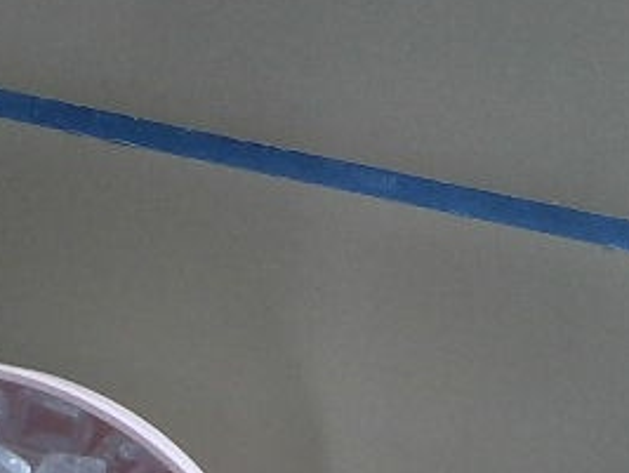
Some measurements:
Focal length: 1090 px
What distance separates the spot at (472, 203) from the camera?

0.37 m

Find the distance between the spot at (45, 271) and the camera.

0.38 m

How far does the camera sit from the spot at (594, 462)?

0.38 m

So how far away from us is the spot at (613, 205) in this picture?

0.37 m

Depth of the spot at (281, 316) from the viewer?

0.38 m

